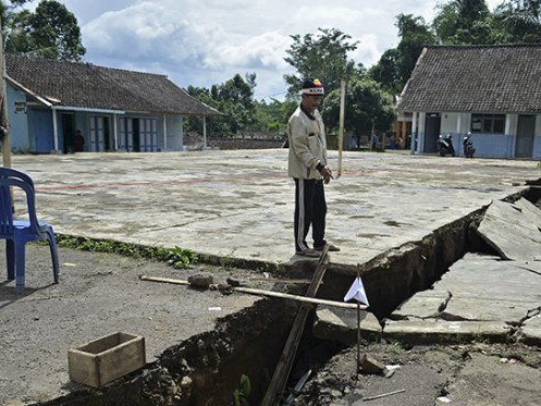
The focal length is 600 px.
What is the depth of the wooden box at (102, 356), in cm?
290.8
